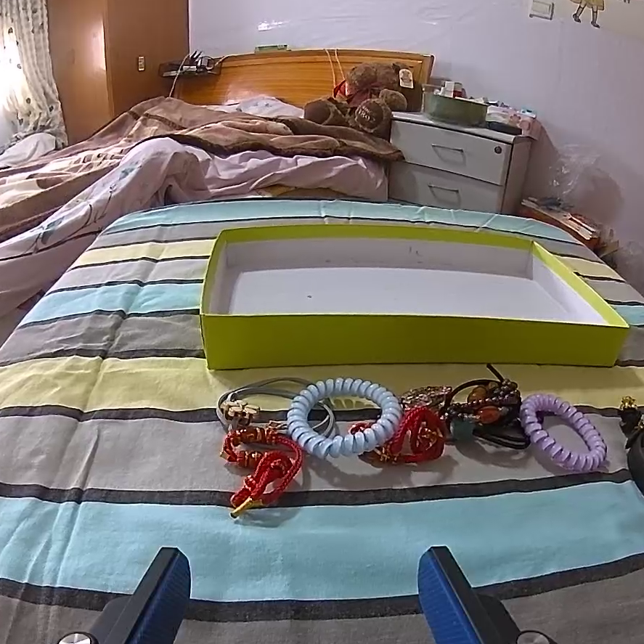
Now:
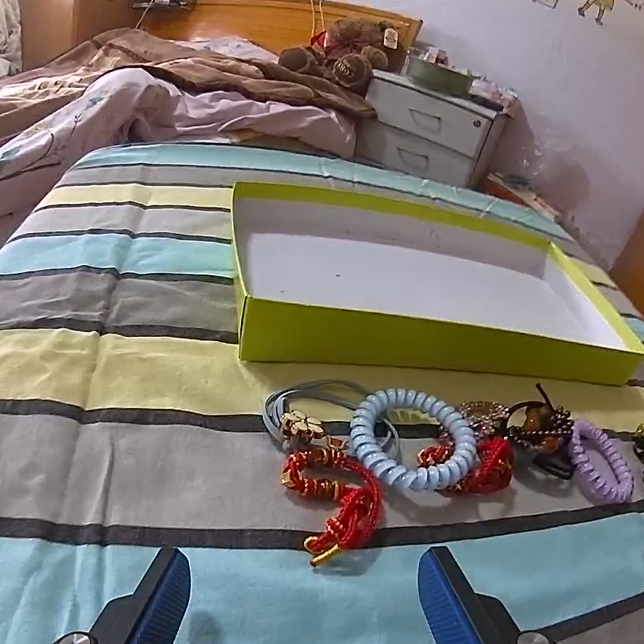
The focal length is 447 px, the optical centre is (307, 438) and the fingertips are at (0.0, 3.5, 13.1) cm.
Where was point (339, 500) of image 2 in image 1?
[258, 465]
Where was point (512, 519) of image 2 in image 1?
[447, 486]
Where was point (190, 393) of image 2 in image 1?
[163, 395]
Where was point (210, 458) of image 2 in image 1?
[170, 441]
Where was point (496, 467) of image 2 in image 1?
[423, 436]
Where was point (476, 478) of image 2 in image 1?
[402, 446]
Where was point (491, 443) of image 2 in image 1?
[414, 413]
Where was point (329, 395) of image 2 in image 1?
[279, 390]
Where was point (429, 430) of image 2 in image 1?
[372, 414]
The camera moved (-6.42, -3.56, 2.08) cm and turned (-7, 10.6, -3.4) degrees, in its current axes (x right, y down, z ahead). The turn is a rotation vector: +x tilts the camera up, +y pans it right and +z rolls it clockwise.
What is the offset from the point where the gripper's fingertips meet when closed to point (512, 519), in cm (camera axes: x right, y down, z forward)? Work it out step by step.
In image 1: (447, 486)
Lens distortion: too large to triangulate
Estimated depth ≈ 17.9 cm
Right of the camera ≈ 9.0 cm
Down from the camera ≈ 3.5 cm
From the fingertips = (right, down, depth) - fingertips = (9.0, 3.5, 17.9) - (0.0, 3.5, 13.1) = (9.0, 0.0, 4.8) cm
Between the fingers? no
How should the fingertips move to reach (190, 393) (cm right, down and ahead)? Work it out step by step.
In image 1: (163, 395)
Lens distortion: small
With the camera's turn undone = (163, 395) rotated by (7, -10.6, 3.4) degrees = (65, 321)
Disparity in x = 65 - 190 = -125 px
Pixels from centre = 65 - 307 = -242 px
Depth = (focal length · move right - pixels from centre · move ahead) / disparity = (447 · (-6.42) - (-242) · 2.08) / (-125) = (-2869.74 - (-503.36)) / (-125) = -2366.38 / (-125) = 18.9 cm
Right of the camera ≈ -5.1 cm
Down from the camera ≈ -2.0 cm
From the fingertips = (right, down, depth) - fingertips = (-5.1, -2.0, 18.9) - (0.0, 3.5, 13.1) = (-5.1, -5.5, 5.8) cm
Between the fingers? no
